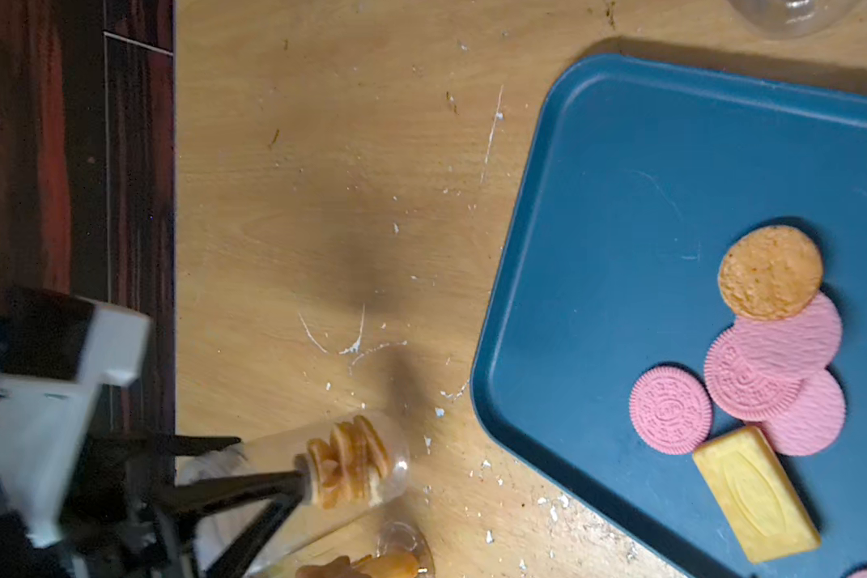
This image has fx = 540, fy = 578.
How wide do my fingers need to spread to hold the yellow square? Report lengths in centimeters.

3 cm.

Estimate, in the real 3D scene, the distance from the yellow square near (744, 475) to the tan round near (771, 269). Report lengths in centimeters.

9 cm.

